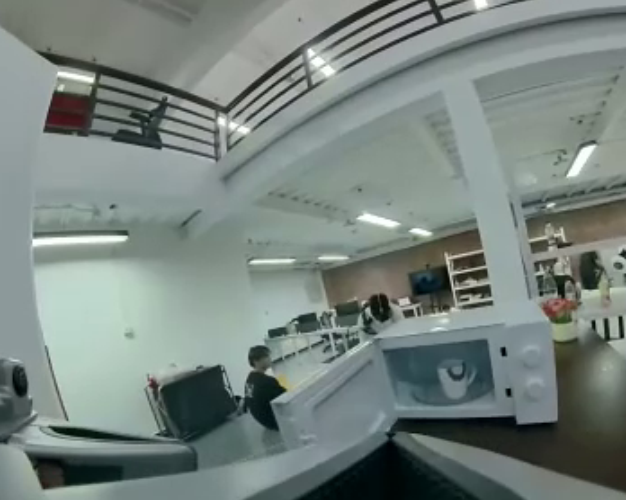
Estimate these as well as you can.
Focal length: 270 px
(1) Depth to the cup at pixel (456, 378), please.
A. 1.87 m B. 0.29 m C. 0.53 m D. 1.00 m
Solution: C
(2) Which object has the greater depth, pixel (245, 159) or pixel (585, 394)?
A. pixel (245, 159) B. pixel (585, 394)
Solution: A
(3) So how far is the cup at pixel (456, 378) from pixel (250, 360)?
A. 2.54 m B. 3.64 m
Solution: A
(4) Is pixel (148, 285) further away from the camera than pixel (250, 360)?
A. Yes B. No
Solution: A
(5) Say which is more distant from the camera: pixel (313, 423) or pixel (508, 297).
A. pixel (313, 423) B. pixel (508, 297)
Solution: B
